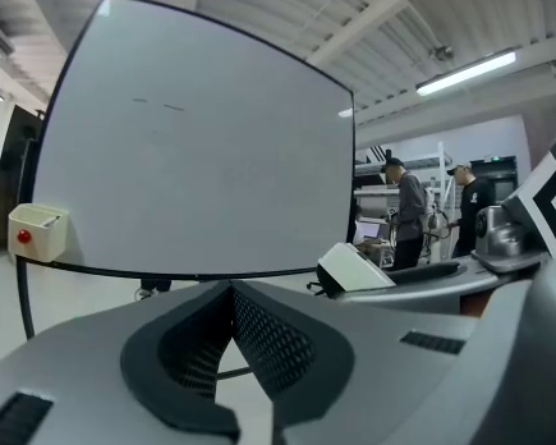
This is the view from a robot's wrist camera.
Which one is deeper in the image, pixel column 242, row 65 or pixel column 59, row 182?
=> pixel column 242, row 65
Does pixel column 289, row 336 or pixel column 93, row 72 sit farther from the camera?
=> pixel column 93, row 72
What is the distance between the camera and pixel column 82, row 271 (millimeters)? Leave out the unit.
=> 348
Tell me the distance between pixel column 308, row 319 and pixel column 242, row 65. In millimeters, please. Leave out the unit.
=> 714
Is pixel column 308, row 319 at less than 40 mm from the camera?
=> No.
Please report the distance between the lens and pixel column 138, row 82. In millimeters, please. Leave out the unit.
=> 342
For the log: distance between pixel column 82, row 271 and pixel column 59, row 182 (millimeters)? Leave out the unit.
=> 242
